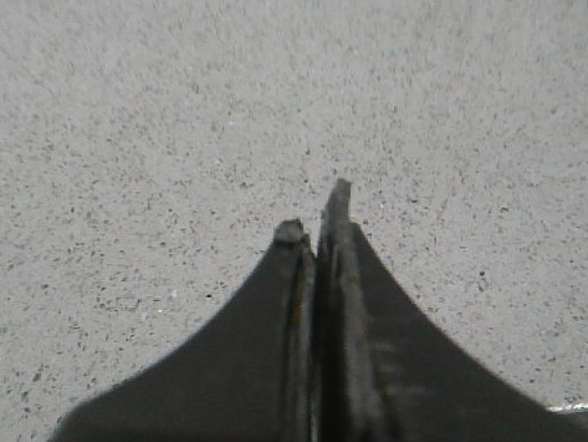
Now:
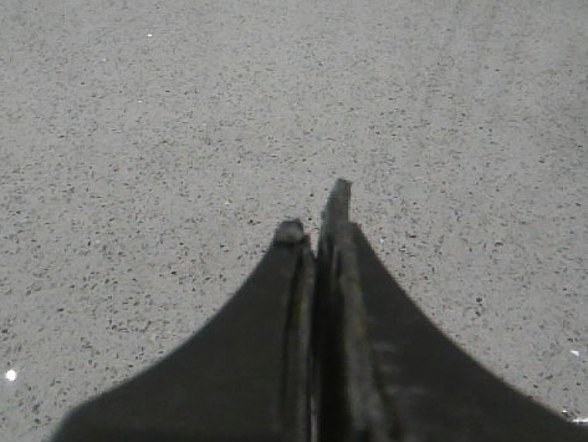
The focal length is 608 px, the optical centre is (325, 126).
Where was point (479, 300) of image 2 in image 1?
[482, 274]
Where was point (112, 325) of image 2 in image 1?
[100, 303]
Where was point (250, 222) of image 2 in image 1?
[242, 185]
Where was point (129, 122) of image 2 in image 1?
[109, 65]
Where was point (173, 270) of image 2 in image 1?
[162, 241]
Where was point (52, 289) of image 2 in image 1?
[35, 263]
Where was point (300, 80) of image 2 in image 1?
[294, 12]
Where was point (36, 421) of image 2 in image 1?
[26, 410]
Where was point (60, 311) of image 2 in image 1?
[45, 288]
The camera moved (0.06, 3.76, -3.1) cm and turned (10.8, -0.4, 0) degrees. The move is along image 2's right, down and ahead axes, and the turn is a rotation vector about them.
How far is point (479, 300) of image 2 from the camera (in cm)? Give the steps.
Same point in image 1: (482, 274)
Lens distortion: small
Corrected for the turn = (482, 274) rotated by (-10.8, 0.4, 0) degrees = (497, 403)
Disparity in y = 403 - 300 = 103 px
Pixels from centre = 403 - 126 = 277 px
Depth = (focal length · move down - pixels from centre · move ahead) / disparity = (608 · 3.76 - 277 · (-3.1)) / 103 = (2286.08 - (-858.7)) / 103 = 3144.78 / 103 = 30.5 cm
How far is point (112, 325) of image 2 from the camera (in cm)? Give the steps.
Same point in image 1: (100, 303)
Lens distortion: small
Corrected for the turn = (100, 303) rotated by (-10.8, 0.4, 0) degrees = (88, 436)
Disparity in y = 436 - 325 = 111 px
Pixels from centre = 436 - 126 = 310 px
Depth = (focal length · move down - pixels from centre · move ahead) / disparity = (608 · 3.76 - 310 · (-3.1)) / 111 = (2286.08 - (-961)) / 111 = 3247.08 / 111 = 29.3 cm
